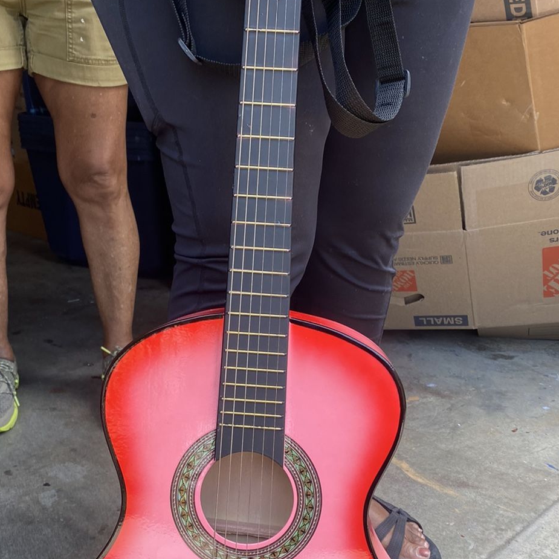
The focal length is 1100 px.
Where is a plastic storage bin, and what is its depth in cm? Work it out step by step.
Location: (138, 194)
Edge pixels: (20, 142), (173, 242)
Size in the image = √((173 - 20)² + (242 - 142)²) = 183 px
Real size ≈ 43.8 cm
Distance from the camera = focal length × real size / size in the image = 1100 × 43.8 / 183 = 263.3 cm
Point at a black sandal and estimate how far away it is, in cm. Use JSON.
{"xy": [397, 544], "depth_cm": 141.5}
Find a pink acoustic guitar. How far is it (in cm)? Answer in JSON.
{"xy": [248, 483], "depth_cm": 109.3}
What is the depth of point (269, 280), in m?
1.075
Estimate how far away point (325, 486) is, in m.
1.070
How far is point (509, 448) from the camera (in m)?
1.756
